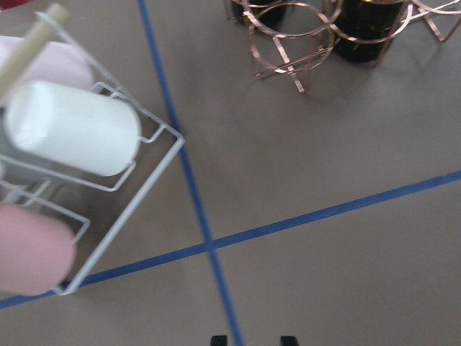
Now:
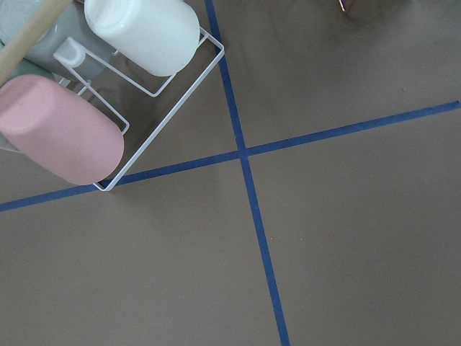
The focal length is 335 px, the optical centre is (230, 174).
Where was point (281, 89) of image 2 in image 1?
[246, 174]
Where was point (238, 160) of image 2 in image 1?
[206, 253]
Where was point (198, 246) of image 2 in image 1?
out of view
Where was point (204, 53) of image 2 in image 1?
[163, 142]
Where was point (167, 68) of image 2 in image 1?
[112, 169]
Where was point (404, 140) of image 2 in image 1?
[385, 222]
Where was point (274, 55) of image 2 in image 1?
[237, 141]
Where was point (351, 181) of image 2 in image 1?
[330, 272]
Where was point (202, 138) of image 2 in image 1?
[165, 231]
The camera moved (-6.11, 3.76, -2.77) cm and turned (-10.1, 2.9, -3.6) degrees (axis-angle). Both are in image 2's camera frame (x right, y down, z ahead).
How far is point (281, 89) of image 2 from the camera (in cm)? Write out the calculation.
Match in image 1: (246, 174)
Lens distortion: small
With the camera's turn undone = (246, 174) rotated by (10.1, -2.9, 3.6) degrees = (231, 115)
Disparity in x = 231 - 281 = -50 px
Pixels from centre = 231 - 230 = 1 px
Depth = (focal length × move right - pixels from centre × move ahead) / disparity = (335 × (-6.11) - 1 × (-2.77)) / (-50) = (-2046.85 - (-2.77)) / (-50) = -2044.08 / (-50) = 40.9 cm
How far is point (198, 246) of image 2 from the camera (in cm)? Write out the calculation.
Match in image 1: out of view, so can't triangulate
Depth by eye ≈ 40.6 cm
